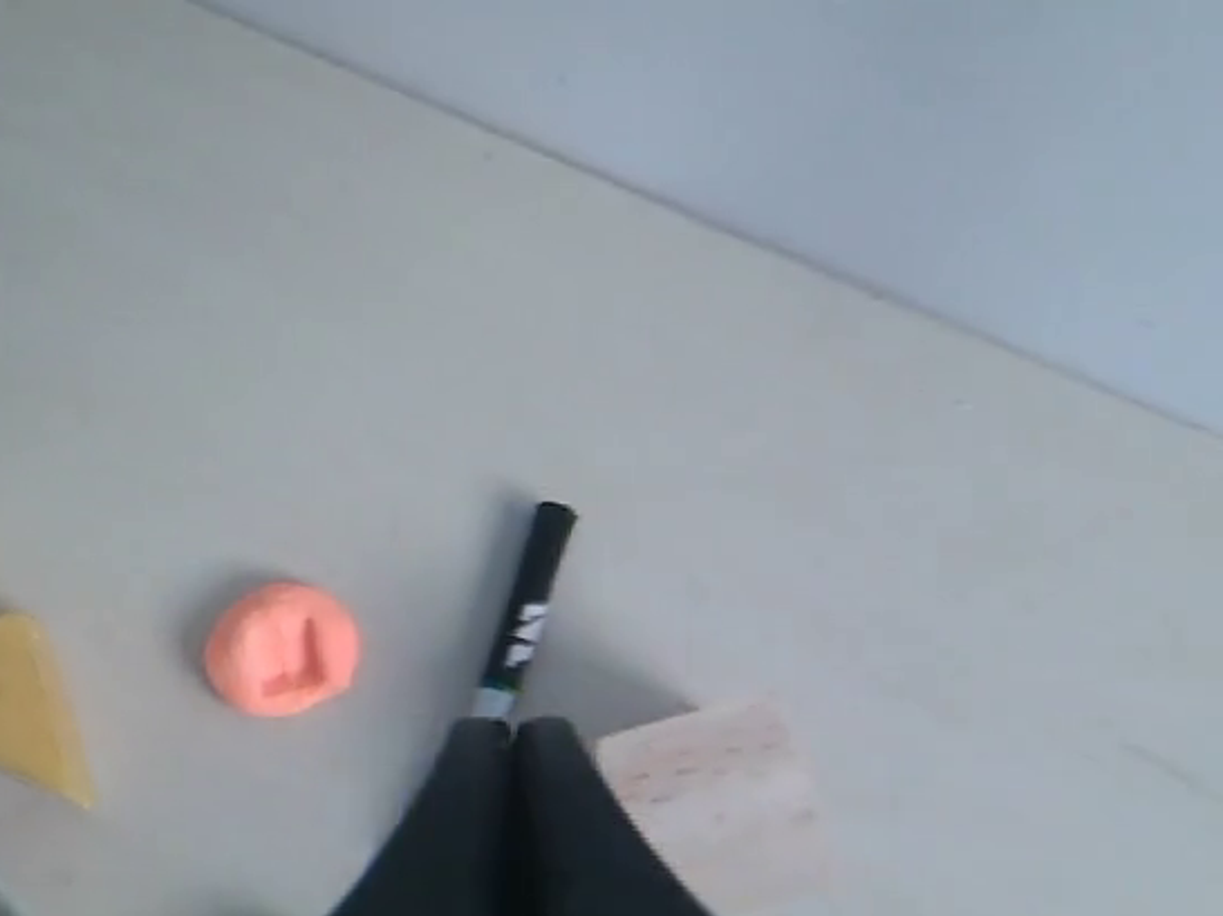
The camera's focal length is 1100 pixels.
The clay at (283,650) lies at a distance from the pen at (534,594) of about 9.4 cm.
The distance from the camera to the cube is 34.7 cm.
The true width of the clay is 5.7 cm.
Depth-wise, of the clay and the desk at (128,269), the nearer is the clay.
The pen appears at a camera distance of 41.0 cm.
